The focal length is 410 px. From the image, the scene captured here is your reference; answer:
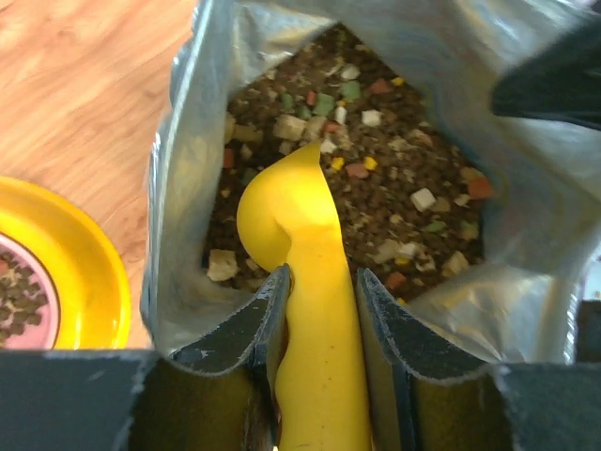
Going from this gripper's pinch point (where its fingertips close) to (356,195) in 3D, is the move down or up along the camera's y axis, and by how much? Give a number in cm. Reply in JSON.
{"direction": "up", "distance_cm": 3.9}

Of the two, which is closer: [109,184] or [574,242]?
[574,242]

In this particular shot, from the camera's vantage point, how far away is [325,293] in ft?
0.41

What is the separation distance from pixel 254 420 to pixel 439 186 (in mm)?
232

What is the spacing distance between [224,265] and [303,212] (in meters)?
0.12

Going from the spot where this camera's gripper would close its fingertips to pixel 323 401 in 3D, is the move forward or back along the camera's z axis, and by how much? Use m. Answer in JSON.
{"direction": "back", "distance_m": 0.056}

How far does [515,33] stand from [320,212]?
0.324 ft

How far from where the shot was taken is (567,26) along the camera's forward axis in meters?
0.13

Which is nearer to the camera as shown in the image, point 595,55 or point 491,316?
point 595,55

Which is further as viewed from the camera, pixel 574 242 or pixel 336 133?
pixel 336 133

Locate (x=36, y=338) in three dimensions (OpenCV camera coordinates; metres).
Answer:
(-0.184, 0.079, 0.294)

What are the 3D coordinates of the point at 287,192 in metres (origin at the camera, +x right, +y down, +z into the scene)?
(-0.005, -0.015, 0.180)

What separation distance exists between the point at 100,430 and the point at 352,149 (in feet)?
0.85

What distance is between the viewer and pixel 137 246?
35.1 centimetres

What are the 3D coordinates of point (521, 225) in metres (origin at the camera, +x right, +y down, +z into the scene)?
(0.128, 0.000, 0.226)

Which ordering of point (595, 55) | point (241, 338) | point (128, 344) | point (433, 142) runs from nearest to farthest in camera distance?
point (241, 338)
point (595, 55)
point (433, 142)
point (128, 344)

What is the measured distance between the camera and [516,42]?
0.466 feet

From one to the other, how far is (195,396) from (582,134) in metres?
0.18

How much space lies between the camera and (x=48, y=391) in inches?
1.31

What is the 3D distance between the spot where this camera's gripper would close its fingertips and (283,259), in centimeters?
3.1

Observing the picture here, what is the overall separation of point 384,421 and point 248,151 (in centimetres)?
22.9

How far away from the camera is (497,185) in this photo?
25.0 cm

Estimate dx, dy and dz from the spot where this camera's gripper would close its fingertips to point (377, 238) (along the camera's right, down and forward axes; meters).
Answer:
(0.042, -0.010, 0.118)

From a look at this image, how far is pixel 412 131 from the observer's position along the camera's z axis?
27.1cm

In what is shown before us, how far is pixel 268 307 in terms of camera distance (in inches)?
4.10

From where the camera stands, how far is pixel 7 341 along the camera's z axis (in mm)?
293

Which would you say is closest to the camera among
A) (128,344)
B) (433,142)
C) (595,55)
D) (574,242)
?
(595,55)
